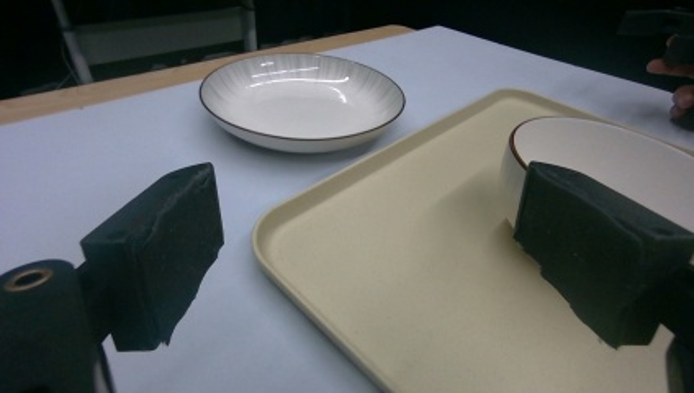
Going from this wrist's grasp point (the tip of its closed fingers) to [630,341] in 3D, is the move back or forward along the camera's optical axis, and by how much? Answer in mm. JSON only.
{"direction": "back", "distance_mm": 38}

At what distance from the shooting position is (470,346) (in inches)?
6.87

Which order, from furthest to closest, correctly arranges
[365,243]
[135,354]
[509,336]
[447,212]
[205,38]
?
[205,38]
[447,212]
[365,243]
[509,336]
[135,354]

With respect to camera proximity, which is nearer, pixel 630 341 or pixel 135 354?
pixel 630 341

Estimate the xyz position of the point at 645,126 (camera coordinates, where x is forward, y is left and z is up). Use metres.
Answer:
(0.398, -0.338, 0.079)

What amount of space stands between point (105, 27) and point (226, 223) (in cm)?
164.3

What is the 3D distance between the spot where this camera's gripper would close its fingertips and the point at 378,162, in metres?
0.175

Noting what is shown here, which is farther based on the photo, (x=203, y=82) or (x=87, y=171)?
(x=203, y=82)

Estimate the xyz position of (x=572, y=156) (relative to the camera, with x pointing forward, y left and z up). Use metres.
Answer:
(0.235, -0.150, 0.027)

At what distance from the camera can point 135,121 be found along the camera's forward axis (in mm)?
313

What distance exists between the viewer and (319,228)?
8.90 inches

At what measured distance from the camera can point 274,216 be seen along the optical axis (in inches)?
8.63

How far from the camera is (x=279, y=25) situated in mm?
2327

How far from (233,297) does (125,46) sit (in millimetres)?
1716

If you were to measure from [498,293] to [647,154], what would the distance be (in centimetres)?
13.3

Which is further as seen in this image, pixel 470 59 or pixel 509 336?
pixel 470 59

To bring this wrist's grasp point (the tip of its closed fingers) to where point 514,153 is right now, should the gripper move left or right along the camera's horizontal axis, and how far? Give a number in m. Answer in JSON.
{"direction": "right", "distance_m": 0.087}

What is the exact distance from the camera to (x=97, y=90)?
39.5 cm

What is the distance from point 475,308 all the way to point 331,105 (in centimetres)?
24.2

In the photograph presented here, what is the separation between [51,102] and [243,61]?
0.205 meters

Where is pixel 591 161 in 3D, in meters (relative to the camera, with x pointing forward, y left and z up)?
(0.233, -0.162, 0.023)

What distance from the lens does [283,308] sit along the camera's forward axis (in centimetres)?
18.4

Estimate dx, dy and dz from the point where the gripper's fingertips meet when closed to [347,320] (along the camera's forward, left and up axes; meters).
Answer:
(0.071, 0.004, -0.067)

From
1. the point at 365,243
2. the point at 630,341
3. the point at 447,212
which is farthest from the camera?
the point at 447,212

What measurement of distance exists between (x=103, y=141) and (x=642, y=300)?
1.117ft

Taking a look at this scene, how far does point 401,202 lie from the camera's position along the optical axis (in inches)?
10.01

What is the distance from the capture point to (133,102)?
341mm
